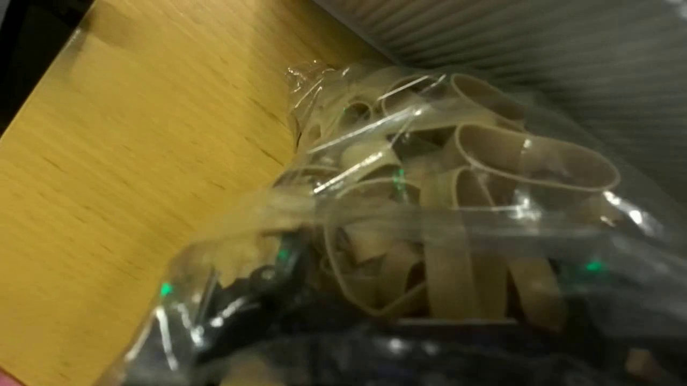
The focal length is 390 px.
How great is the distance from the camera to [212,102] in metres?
0.22

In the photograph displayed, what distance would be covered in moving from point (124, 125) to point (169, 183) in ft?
0.13

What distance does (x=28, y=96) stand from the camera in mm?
206

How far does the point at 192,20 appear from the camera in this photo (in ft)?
0.69

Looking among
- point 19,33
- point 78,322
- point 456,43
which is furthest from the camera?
point 78,322

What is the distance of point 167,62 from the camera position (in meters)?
0.21

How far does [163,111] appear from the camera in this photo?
0.22 m

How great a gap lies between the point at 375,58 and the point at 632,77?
0.14 m

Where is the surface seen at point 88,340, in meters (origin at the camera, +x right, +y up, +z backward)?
(-0.154, -0.089, -0.238)

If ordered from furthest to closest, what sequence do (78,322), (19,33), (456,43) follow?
(78,322), (19,33), (456,43)

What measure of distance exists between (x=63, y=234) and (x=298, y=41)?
0.565ft

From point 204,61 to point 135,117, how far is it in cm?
4.9

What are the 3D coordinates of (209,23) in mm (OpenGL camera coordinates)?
(-72, 92, -213)

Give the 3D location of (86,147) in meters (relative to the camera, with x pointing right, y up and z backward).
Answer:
(-0.140, 0.025, -0.216)

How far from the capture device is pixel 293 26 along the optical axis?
0.22 meters

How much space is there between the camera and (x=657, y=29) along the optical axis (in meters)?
0.10

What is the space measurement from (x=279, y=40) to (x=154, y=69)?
69mm

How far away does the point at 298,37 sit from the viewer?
22.2 cm

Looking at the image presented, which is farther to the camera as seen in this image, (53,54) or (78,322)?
(78,322)

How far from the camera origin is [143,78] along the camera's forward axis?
213mm

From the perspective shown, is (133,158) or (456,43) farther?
(133,158)

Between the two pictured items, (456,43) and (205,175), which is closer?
(456,43)

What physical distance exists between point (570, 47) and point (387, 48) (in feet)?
0.37
